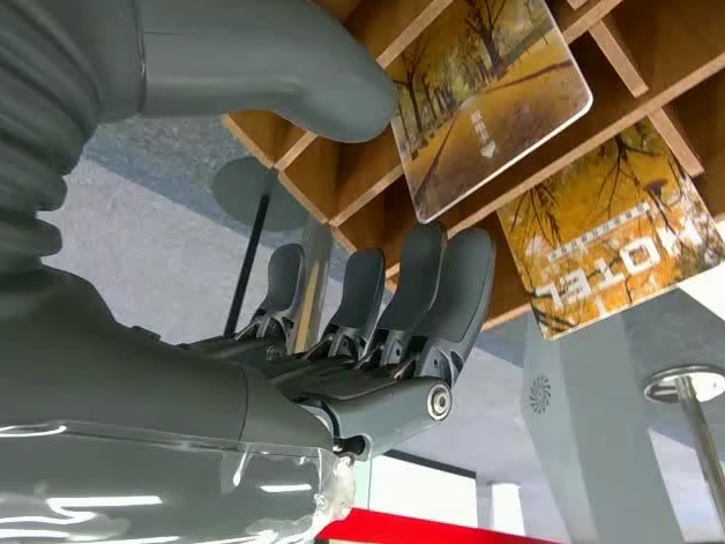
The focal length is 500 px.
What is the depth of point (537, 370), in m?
1.151
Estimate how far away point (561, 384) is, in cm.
105.1
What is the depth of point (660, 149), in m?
0.138
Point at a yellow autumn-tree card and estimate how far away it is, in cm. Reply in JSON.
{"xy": [612, 235], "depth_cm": 14.1}
